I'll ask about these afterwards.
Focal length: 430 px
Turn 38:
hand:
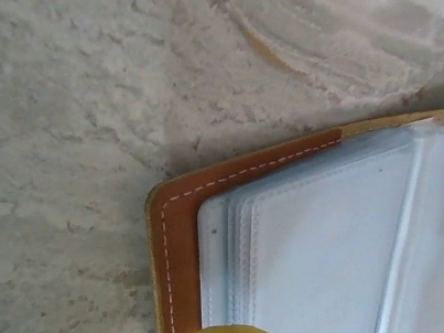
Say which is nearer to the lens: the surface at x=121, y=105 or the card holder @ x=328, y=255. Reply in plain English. The surface at x=121, y=105 is closest.
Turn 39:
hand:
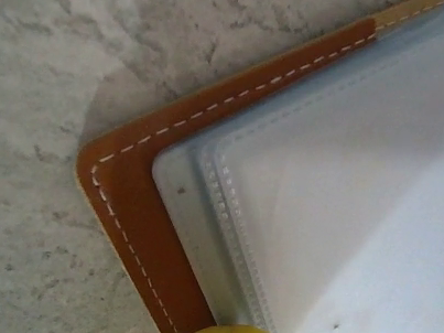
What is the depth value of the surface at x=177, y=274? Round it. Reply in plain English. Depth: 8 centimetres.
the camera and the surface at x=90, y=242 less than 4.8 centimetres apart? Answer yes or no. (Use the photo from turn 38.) no
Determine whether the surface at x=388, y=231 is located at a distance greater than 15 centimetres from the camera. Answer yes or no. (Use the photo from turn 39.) no
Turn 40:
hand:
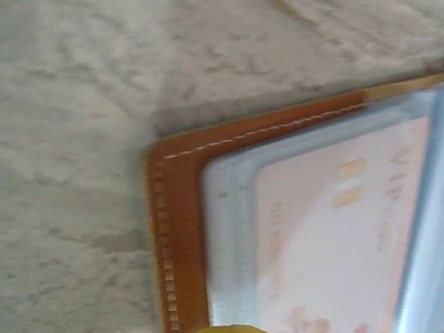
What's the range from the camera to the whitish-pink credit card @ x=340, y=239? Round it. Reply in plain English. Estimated at 11 centimetres.
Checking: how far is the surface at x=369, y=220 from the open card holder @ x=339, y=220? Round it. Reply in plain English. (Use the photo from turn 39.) About 1 centimetre.
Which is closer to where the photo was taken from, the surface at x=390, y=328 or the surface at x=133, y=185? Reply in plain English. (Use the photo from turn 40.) I'd say the surface at x=133, y=185.
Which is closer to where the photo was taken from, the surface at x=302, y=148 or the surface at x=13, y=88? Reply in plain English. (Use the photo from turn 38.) It's the surface at x=13, y=88.
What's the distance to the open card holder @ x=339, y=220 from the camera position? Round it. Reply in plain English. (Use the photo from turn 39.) The open card holder @ x=339, y=220 sits about 9 centimetres away.
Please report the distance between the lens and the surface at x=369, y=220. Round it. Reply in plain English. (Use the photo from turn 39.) I'd say 9 centimetres.
